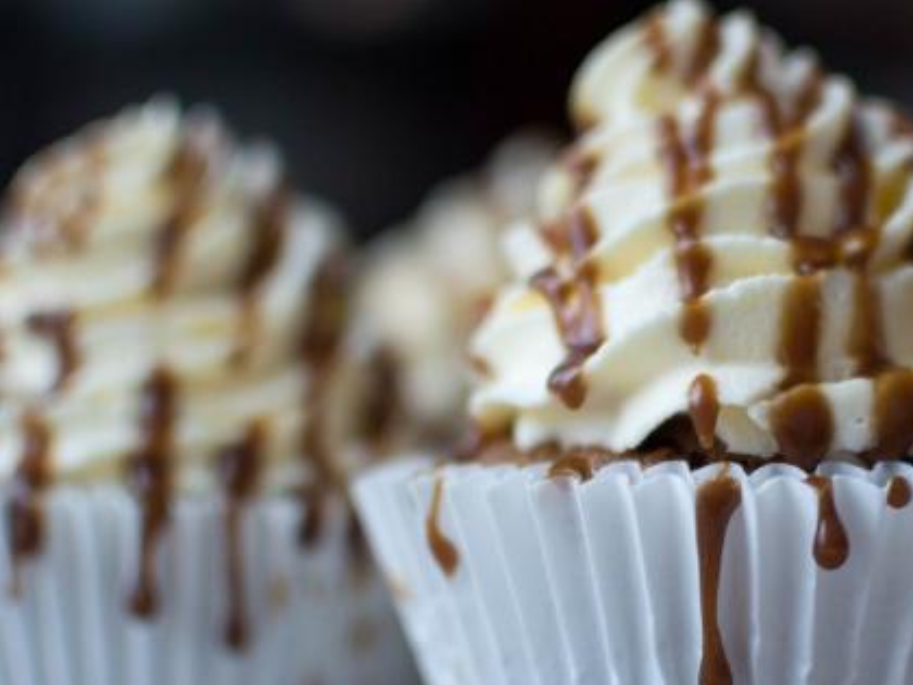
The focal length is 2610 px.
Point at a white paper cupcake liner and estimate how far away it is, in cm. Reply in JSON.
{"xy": [792, 627], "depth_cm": 24.3}
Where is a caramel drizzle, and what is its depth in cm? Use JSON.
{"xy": [318, 392], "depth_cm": 29.8}
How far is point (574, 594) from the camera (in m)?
0.247
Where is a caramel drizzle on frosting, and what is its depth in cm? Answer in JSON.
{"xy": [153, 483], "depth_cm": 28.3}
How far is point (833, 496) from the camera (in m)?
0.238
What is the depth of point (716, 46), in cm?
27.7
